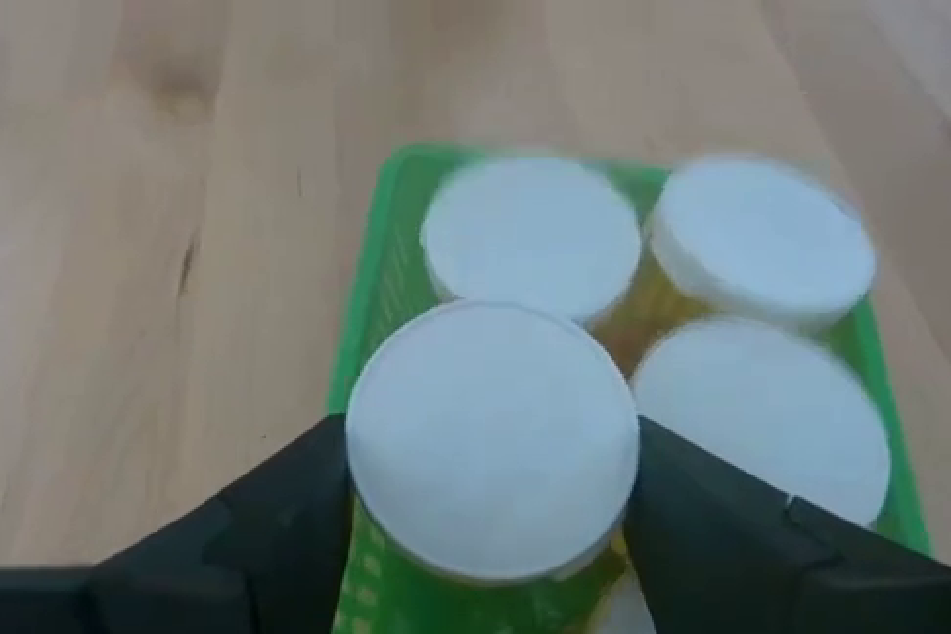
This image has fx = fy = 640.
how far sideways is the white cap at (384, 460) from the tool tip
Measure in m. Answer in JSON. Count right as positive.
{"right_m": -0.016}
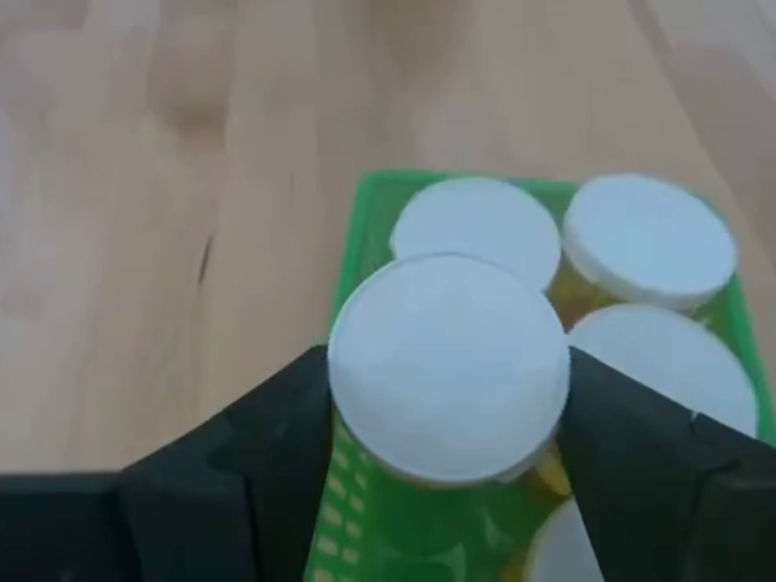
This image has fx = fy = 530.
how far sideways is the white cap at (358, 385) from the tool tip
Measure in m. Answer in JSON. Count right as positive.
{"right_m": -0.017}
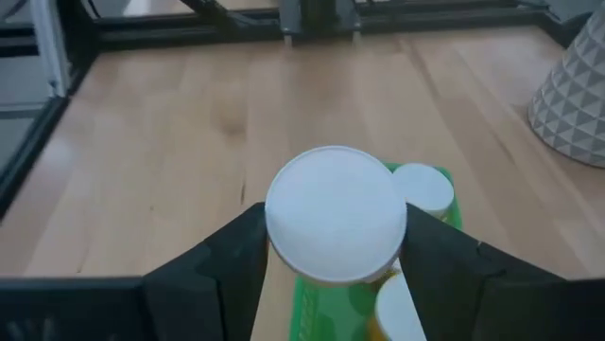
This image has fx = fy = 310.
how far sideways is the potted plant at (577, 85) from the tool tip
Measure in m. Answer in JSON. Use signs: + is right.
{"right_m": 0.257}
